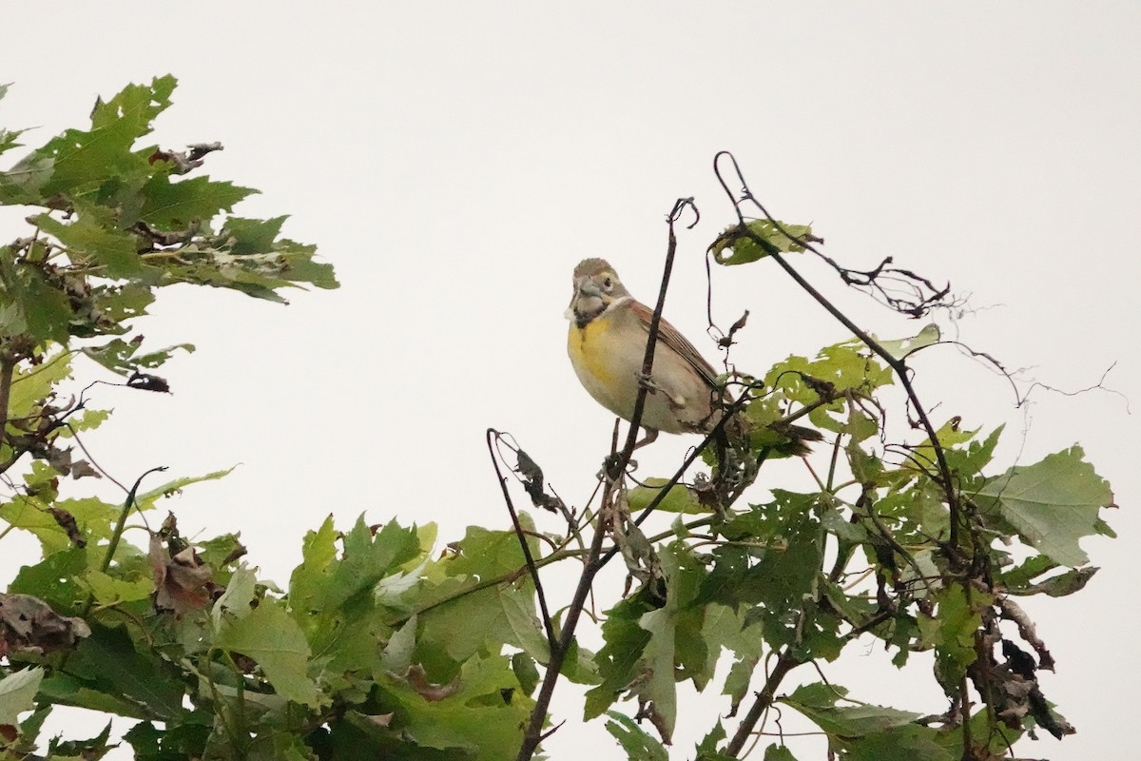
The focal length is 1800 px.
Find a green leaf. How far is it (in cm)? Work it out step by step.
Location: (1050, 503)
Endpoints: (977, 492), (1111, 504)
Apparent span = sqrt((1111 - 977)^2 + (504 - 492)^2) = 135 px
Actual span ≈ 6.1 cm
Depth = focal length * actual span / apparent span = 1800 * 6.1 / 135 = 81.3 cm
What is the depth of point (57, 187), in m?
0.78
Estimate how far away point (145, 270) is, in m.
0.76
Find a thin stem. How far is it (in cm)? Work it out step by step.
Location: (521, 539)
Endpoints: (487, 430), (553, 647)
Apparent span = sqrt((553 - 487)^2 + (647 - 430)^2) = 227 px
Actual span ≈ 10.0 cm
Depth = focal length * actual span / apparent span = 1800 * 10.0 / 227 = 79.3 cm
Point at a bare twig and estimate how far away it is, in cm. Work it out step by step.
Location: (857, 332)
Endpoints: (720, 154), (959, 561)
Apparent span = sqrt((959 - 720)^2 + (561 - 154)^2) = 472 px
Actual span ≈ 20.0 cm
Depth = focal length * actual span / apparent span = 1800 * 20.0 / 472 = 76.3 cm
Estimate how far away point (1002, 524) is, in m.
0.83
